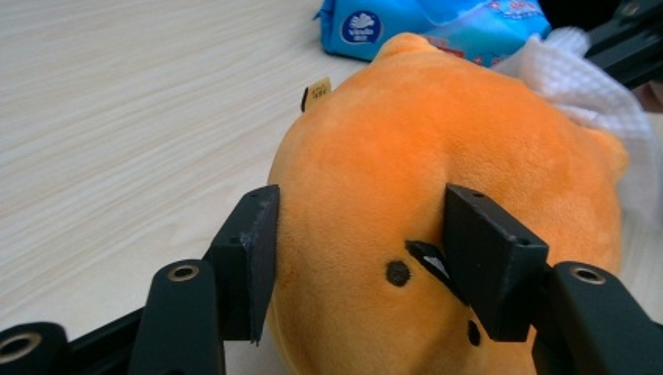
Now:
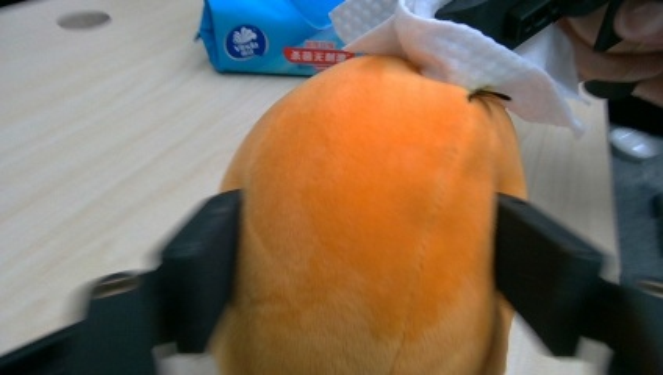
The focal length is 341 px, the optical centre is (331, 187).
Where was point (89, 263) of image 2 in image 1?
[212, 201]
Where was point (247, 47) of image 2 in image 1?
[362, 33]
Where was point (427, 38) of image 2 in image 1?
moved
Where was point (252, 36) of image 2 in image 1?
[369, 23]
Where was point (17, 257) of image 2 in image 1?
[154, 183]
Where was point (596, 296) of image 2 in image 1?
on the gripper
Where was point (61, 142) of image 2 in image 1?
[188, 93]
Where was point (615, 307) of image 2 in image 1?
on the gripper
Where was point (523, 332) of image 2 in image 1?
hidden
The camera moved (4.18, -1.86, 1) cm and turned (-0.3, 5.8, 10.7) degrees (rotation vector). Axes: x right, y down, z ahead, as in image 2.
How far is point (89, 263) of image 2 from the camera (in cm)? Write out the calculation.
In image 1: (212, 201)
Lens distortion: small
With the camera's turn undone = (212, 201) rotated by (0.3, -5.8, -10.7) degrees = (177, 226)
Disparity in x = 177 - 89 = 88 px
Pixels from centre = 177 - 331 = -154 px
Depth = (focal length * move right - pixels from centre * move ahead) / disparity = (341 * 4.18 - (-154) * 1) / 88 = (1425.38 - (-154)) / 88 = 1579.38 / 88 = 17.9 cm
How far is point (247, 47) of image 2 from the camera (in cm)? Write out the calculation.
In image 1: (362, 33)
Lens distortion: small
With the camera's turn undone = (362, 33) rotated by (0.3, -5.8, -10.7) degrees = (298, 31)
Disparity in x = 298 - 247 = 51 px
Pixels from centre = 298 - 331 = -33 px
Depth = (focal length * move right - pixels from centre * move ahead) / disparity = (341 * 4.18 - (-33) * 1) / 51 = (1425.38 - (-33)) / 51 = 1458.38 / 51 = 28.6 cm
